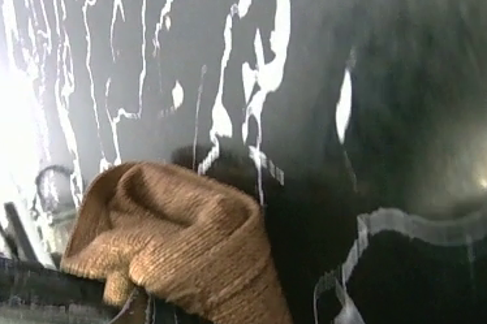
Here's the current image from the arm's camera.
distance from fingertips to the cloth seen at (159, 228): 0.036 metres
